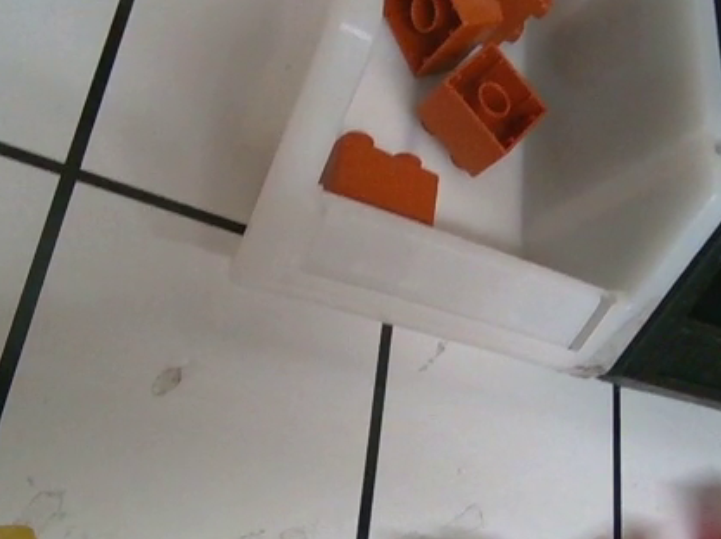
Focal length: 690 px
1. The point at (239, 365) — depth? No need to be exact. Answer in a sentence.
The range from the camera to the point at (239, 365) is 188 mm.
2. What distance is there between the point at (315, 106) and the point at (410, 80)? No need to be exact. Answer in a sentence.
The segment joining the point at (315, 106) and the point at (410, 80) has a length of 109 mm.
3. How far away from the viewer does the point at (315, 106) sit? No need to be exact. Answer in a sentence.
Looking through the camera, the point at (315, 106) is about 150 mm away.
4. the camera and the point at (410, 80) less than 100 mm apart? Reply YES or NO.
NO
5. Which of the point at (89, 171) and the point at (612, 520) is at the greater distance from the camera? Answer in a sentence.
Comparing the point at (89, 171) with the point at (612, 520), the object at greater depth is the point at (612, 520).
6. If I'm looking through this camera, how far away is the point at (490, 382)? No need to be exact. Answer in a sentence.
The distance from the camera to the point at (490, 382) is 226 mm.
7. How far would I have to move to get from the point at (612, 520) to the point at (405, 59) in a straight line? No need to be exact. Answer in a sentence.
The direct distance between the point at (612, 520) and the point at (405, 59) works out to 180 mm.
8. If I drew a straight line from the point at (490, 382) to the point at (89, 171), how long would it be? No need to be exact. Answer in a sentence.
Between the point at (490, 382) and the point at (89, 171), the distance is 139 mm.
